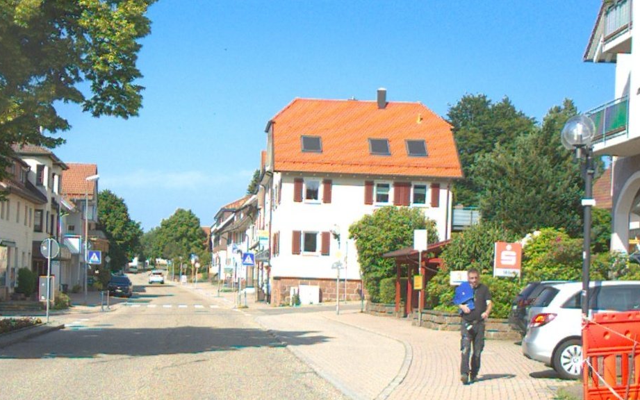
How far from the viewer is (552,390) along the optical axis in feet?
54.5

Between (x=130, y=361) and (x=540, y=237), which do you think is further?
(x=540, y=237)

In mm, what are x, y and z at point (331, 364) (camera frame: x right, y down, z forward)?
(222, 3108, 22154)

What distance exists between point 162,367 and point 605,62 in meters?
23.6

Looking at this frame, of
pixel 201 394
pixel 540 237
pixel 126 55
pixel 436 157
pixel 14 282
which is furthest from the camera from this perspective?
pixel 436 157

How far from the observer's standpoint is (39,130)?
20.4 m

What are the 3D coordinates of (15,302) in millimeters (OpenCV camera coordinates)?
(-17013, 5407, 61359)

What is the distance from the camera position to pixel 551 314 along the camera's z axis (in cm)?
1809

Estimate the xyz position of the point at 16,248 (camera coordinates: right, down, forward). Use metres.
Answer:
(-16.70, 2.55, 60.64)

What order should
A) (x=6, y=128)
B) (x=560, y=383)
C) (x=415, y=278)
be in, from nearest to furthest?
(x=560, y=383) → (x=6, y=128) → (x=415, y=278)

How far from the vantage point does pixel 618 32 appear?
3460cm

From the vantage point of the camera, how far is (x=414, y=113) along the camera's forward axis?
230 feet

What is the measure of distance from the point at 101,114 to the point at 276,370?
658 centimetres

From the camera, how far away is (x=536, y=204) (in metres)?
39.1

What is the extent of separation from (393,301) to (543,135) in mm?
10616

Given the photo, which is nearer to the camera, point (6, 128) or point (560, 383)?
point (560, 383)

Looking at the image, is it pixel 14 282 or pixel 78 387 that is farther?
pixel 14 282

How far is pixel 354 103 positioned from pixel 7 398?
201ft

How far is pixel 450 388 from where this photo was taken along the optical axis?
17.3 metres

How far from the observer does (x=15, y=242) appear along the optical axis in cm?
6154

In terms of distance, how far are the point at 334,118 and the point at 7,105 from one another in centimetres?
5004

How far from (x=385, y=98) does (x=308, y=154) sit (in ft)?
23.9

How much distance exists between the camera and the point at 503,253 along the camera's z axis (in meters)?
32.7
